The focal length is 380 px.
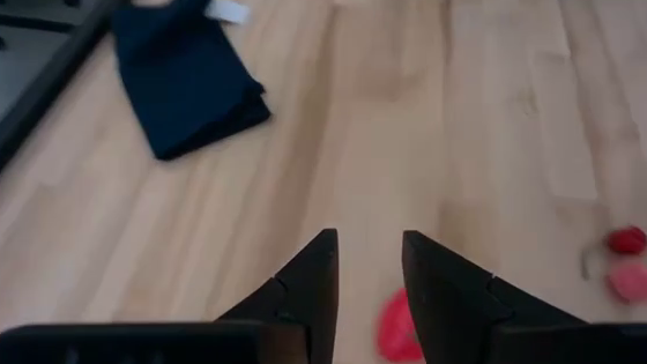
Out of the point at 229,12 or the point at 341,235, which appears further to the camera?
the point at 229,12

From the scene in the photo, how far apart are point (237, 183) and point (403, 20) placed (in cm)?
28.7

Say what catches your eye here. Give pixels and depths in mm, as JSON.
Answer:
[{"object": "red fruit", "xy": [400, 327], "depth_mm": 226}]

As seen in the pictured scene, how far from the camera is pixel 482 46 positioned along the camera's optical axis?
0.420 m

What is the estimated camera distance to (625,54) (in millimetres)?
409

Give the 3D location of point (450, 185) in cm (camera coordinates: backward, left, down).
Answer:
(-32.2, -11.0, 0.3)

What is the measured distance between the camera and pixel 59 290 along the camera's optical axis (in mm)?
282

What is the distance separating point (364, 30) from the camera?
43.9 cm

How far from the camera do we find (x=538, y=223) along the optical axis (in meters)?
0.301

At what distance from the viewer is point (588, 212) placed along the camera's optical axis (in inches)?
12.00

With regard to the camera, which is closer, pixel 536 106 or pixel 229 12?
pixel 536 106

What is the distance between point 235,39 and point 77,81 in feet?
0.562

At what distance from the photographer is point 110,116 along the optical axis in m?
0.375

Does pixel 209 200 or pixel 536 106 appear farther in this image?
pixel 536 106

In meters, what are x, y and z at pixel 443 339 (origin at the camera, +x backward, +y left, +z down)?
(-0.076, -0.025, 0.032)

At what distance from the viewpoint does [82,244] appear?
0.302m

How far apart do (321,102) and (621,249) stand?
285mm

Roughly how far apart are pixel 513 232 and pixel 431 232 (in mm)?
67
